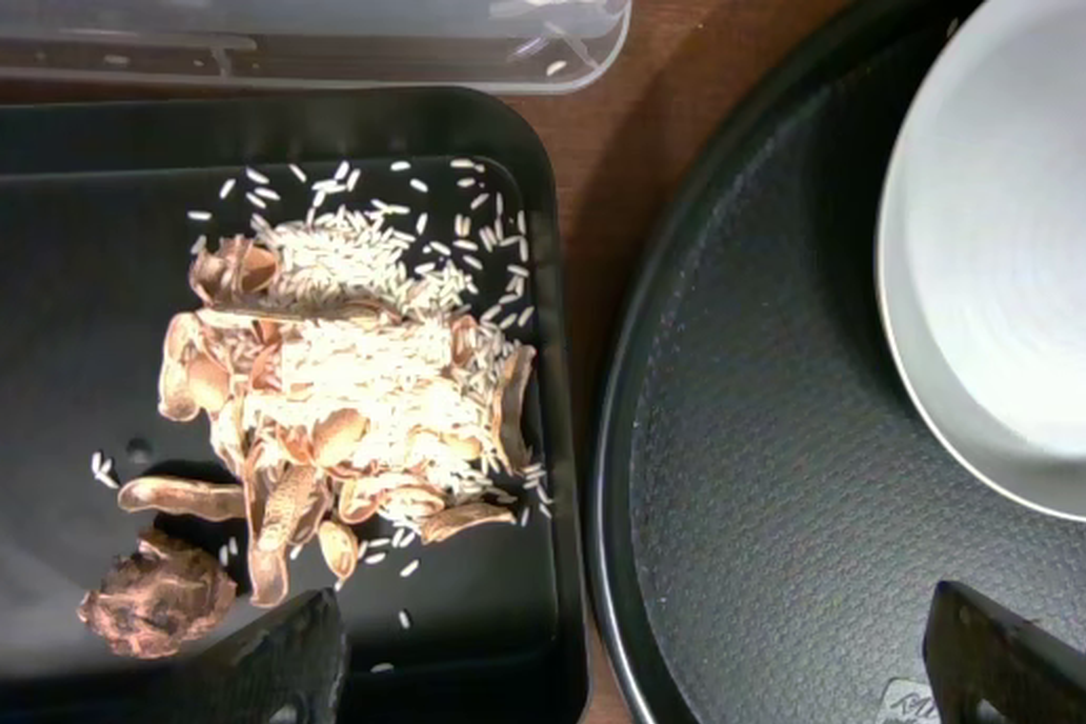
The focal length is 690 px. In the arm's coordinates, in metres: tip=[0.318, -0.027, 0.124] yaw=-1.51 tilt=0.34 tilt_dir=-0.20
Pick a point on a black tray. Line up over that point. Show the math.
Black tray: at (89, 175)
Spot straight below the gripper: (603, 444)
Error right in the image ≈ -0.150 m
Error up in the image ≈ 0.078 m
Image right, in the arm's axes = (cos(yaw), sin(yaw)) = (cos(-1.51), sin(-1.51)) = (0.061, -0.998)
Image up, in the arm's axes = (-sin(yaw), cos(yaw)) = (0.998, 0.061)
Move = error right × image right + error up × image up = -0.150 × (0.061, -0.998) + 0.078 × (0.998, 0.061) = (0.069, 0.154) m
New position = tip + move = (0.318, -0.027) + (0.069, 0.154) = (0.387, 0.127) m
Length of the move = √(0.069² + 0.154²) = 0.169 m
Already lined up (within 0.02 m)? 0.169 ≥ 0.02, so no
